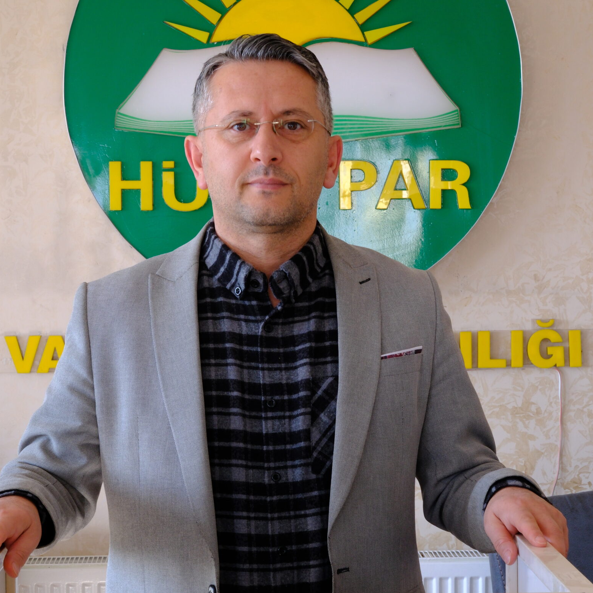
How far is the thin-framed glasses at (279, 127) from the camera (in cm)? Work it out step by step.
Edges: (201, 128), (324, 127)
Physical size ≈ 15.0 cm
Apparent size = sqrt((324 - 201)^2 + (128 - 127)^2) = 123 px
Focal length ≈ 1730 px
Distance from the camera = focal length * physical size / apparent size = 1730 * 15.0 / 123 = 211.0 cm
